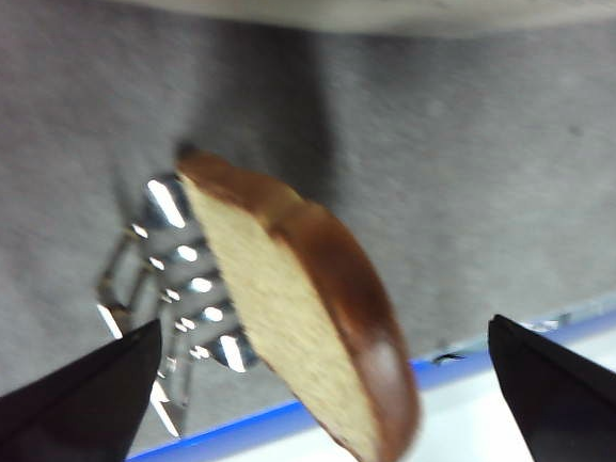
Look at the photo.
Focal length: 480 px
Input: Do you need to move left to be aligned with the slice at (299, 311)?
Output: yes
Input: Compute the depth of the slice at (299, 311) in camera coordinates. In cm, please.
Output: roughly 15.8 cm
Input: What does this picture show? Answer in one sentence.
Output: A pale slice with a brown, crust-like edge lies beside a shiny metal object on a grey surface, with two dark gripper fingers at the bottom corners.
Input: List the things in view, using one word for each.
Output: slice, metal, gripper, surface
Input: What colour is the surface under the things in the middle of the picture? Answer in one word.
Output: grey
